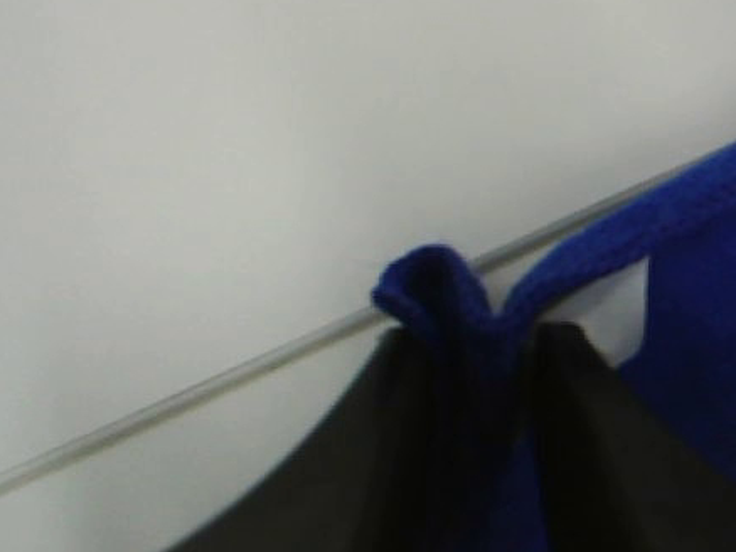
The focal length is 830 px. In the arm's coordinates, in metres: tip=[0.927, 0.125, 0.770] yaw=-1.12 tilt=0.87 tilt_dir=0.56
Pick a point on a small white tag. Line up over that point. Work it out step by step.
Small white tag: at (615, 315)
Going straight down, the gripper lands at: (498, 444)
Offset right in the picture ≈ 0.023 m
Offset up in the picture ≈ 0.018 m
Picture right, in the arm's axes = (cos(yaw), sin(yaw)) = (cos(-1.12), sin(-1.12)) = (0.436, -0.900)
Picture up, in the arm's axes = (-sin(yaw), cos(yaw)) = (0.900, 0.436)
Move = offset right × picture right + offset up × picture up = 0.023 × (0.436, -0.900) + 0.018 × (0.900, 0.436) = (0.026, -0.013) m
Goal = tip + move = (0.927, 0.125) + (0.026, -0.013) = (0.953, 0.112) m
Distance to move = √(0.026² + (-0.013)²) = 0.029 m
Lined up before the move (within 0.02 m)? 0.029 ≥ 0.02, so no
